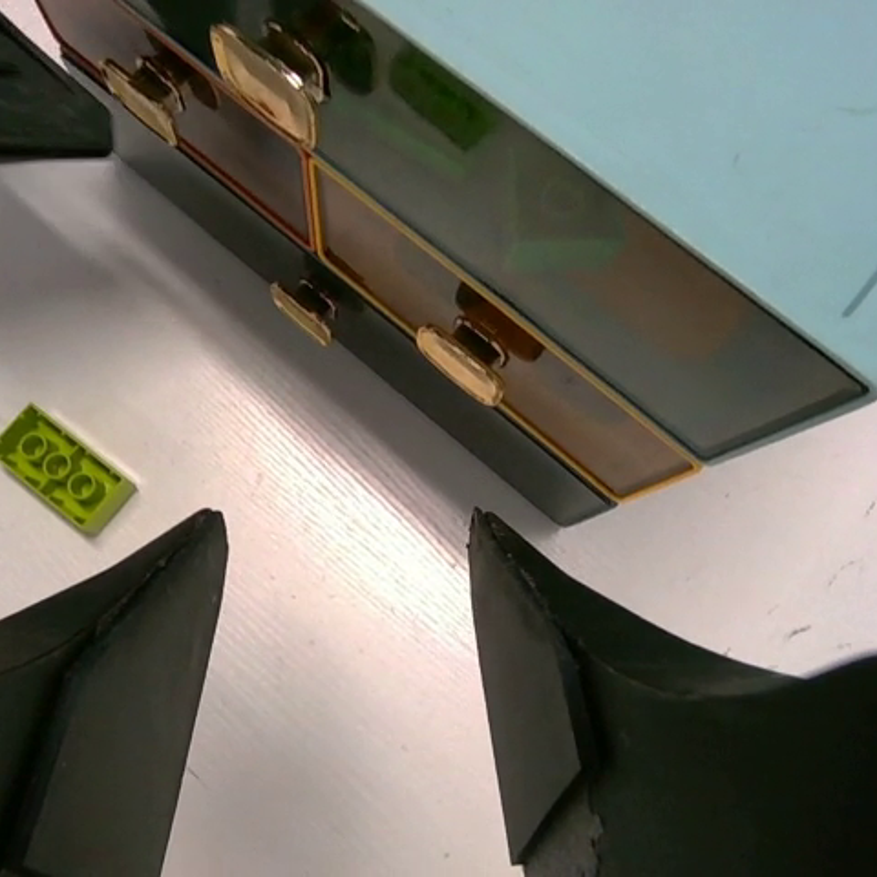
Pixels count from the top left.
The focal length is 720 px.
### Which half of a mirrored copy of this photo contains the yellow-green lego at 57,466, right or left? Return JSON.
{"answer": "right"}

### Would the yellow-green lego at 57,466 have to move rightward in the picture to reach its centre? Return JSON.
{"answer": "yes"}

